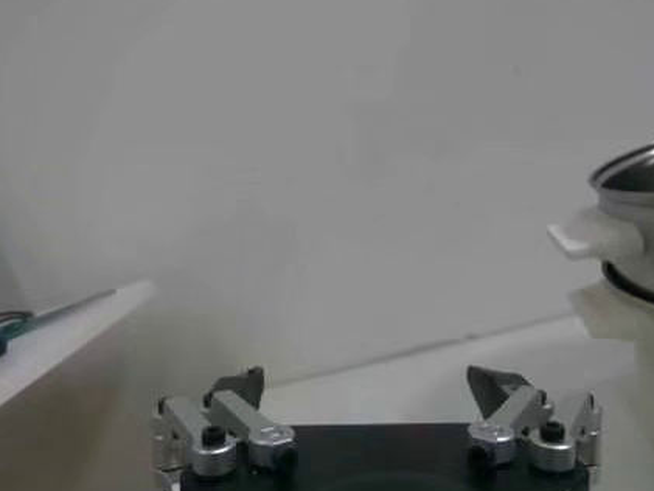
Query: Is the camera more than 45 cm away from point (x=31, y=109)?
Result: Yes
Query: Is the camera more than 30 cm away from point (x=76, y=320)?
Result: Yes
Query: Is the camera more than 200 cm away from point (x=295, y=216)?
Result: No
Query: Is the camera more than 30 cm away from point (x=502, y=126)?
Result: Yes
Query: Is the camera more than 40 cm away from point (x=42, y=406)?
Result: Yes
